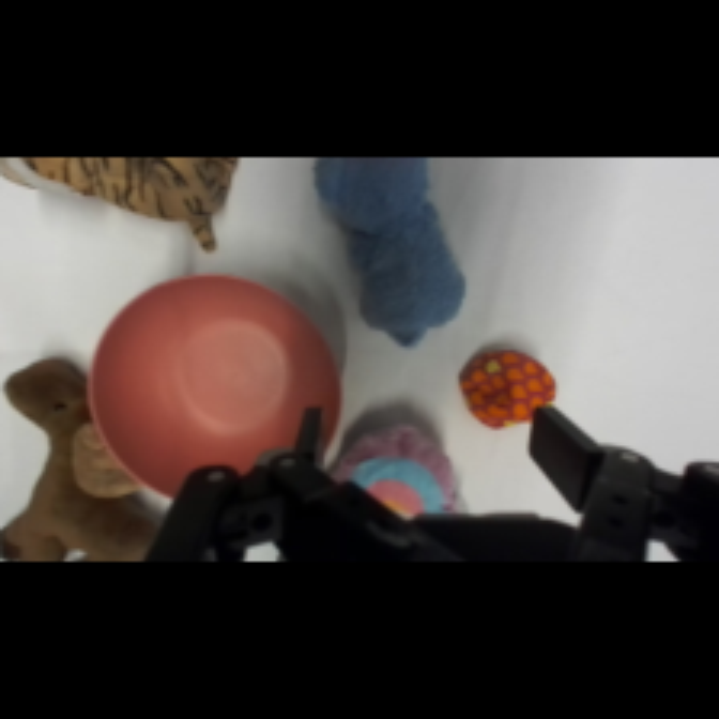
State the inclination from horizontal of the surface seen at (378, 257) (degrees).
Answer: 29
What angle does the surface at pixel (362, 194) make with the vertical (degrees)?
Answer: 66
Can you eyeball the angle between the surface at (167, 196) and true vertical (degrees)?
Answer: 35
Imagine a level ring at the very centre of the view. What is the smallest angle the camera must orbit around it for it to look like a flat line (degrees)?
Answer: 75
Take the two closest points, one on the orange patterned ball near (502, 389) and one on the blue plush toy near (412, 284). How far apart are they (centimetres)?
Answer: 4.9
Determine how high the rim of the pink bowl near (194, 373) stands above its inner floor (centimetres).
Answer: 5.0
